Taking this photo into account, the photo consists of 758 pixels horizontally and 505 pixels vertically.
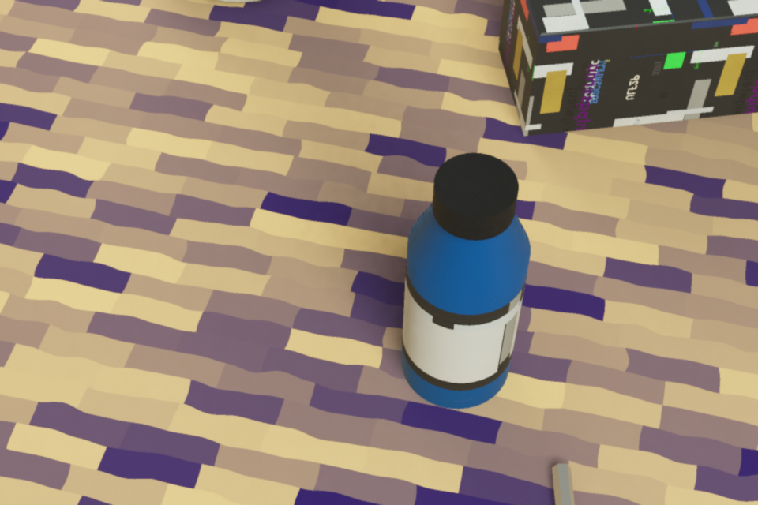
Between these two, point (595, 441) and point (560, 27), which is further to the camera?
point (560, 27)

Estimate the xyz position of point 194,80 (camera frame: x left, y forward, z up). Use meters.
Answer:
(0.094, 0.623, 0.088)

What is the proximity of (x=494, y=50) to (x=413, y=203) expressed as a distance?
0.373 feet

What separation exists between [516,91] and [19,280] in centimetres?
25.6

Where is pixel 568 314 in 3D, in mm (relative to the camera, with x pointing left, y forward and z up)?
(-84, 539, -27)

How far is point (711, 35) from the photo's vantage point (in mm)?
565

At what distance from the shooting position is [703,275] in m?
0.552

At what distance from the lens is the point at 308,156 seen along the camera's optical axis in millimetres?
593

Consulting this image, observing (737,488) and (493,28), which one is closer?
(737,488)

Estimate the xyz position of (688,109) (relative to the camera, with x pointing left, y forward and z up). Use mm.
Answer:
(-154, 604, 71)

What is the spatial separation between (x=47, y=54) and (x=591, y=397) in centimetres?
33.2

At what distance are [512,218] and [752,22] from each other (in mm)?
201

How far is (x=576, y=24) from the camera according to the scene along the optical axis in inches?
21.75

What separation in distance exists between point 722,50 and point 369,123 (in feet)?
0.567

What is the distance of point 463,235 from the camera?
1.408 feet

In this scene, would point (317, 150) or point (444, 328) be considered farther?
point (317, 150)

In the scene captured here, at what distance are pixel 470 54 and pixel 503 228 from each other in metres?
0.228

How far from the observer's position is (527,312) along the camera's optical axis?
0.539 m

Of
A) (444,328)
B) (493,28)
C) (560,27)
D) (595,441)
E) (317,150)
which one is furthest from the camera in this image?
(493,28)

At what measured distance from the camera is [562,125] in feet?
1.967

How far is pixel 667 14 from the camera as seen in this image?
1.828 ft

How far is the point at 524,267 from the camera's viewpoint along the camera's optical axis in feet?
1.479

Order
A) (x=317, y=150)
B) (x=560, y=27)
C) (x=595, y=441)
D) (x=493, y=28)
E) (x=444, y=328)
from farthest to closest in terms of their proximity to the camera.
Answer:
1. (x=493, y=28)
2. (x=317, y=150)
3. (x=560, y=27)
4. (x=595, y=441)
5. (x=444, y=328)
